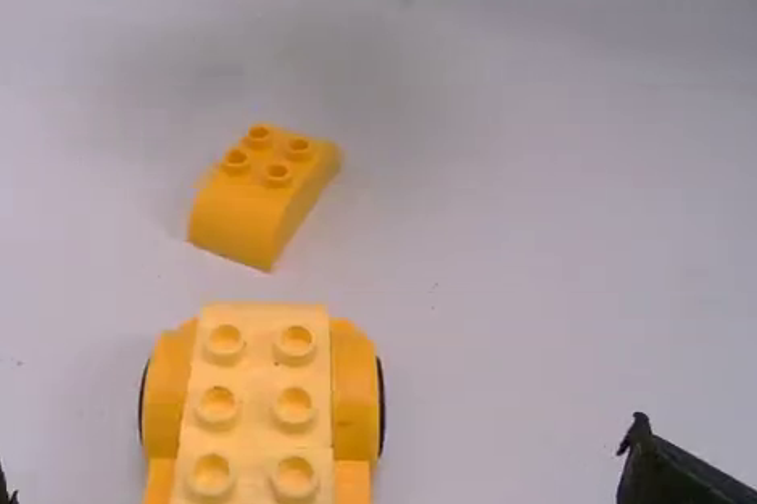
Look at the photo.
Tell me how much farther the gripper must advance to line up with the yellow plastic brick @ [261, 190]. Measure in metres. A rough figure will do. 0.13 metres
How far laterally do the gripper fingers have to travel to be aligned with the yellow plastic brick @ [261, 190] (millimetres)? left by 17 millimetres
